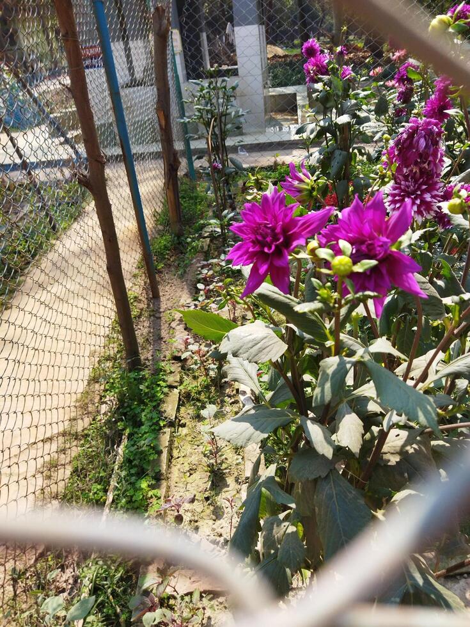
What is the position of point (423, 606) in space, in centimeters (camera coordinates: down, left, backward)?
(64, -41, -108)

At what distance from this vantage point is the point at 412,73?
2.02m

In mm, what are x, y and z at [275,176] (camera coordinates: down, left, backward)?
(-1675, -494, -6074)

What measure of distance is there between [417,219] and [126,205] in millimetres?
4695

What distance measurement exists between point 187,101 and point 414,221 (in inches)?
147

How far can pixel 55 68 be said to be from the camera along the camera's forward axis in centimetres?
328

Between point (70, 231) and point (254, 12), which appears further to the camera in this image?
point (254, 12)

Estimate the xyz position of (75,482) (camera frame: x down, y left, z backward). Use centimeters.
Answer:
(79, 75, -233)

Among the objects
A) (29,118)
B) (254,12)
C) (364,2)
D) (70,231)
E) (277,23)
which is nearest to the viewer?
(364,2)

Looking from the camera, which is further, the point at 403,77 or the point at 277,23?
the point at 277,23

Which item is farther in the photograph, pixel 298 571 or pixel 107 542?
pixel 298 571

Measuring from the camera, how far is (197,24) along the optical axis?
8969 mm

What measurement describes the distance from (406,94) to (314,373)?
7.00 feet

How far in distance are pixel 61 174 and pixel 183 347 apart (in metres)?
1.76

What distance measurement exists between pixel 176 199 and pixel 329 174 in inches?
82.7

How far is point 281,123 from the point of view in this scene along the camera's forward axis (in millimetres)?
9438

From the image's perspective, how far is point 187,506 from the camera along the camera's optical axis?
2.17 m

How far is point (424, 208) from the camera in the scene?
48.4 inches

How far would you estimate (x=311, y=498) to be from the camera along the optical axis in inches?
49.9

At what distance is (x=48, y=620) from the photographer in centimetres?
173

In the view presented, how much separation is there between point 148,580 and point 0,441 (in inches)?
55.8

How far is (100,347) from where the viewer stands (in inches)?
132

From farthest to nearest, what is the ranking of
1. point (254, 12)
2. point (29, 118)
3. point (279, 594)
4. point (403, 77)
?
point (254, 12) → point (29, 118) → point (403, 77) → point (279, 594)
